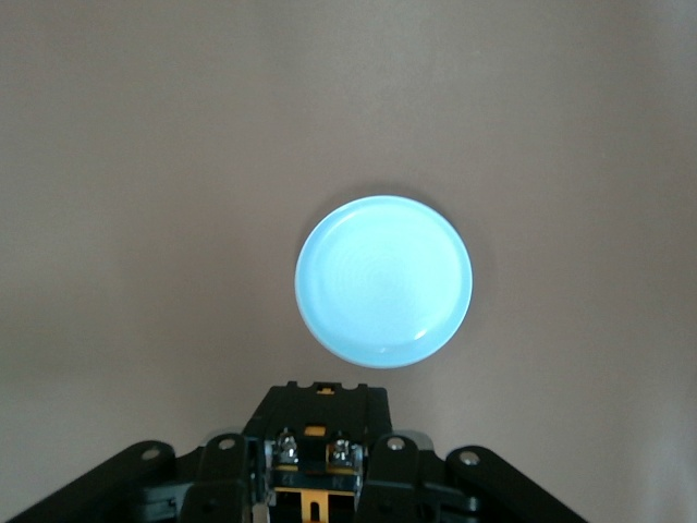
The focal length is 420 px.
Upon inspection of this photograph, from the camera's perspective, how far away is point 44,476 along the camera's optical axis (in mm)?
551

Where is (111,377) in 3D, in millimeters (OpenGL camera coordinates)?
(-295, -137, -514)

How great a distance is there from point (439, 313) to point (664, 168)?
27.0 centimetres

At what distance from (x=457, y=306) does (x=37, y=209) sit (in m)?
0.48

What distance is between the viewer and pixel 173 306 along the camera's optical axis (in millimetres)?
490

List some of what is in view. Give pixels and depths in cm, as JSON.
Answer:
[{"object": "switch", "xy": [315, 452], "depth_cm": 11.5}, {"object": "blue plate", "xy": [383, 280], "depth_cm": 46.0}]

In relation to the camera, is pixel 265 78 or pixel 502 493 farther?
pixel 265 78

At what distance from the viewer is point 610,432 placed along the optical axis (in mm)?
484

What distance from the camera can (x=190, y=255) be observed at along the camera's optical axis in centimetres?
47.6

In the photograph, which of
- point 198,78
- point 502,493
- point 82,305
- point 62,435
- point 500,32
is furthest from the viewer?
point 62,435

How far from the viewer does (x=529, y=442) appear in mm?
494

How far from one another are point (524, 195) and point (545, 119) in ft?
0.25

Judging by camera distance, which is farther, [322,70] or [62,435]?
[62,435]

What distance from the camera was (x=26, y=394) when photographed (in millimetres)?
528

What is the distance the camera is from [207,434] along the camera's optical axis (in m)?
0.52

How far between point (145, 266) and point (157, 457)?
421 millimetres

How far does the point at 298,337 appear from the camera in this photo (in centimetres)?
48.7

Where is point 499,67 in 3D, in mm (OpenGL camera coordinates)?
(146, 197, -415)
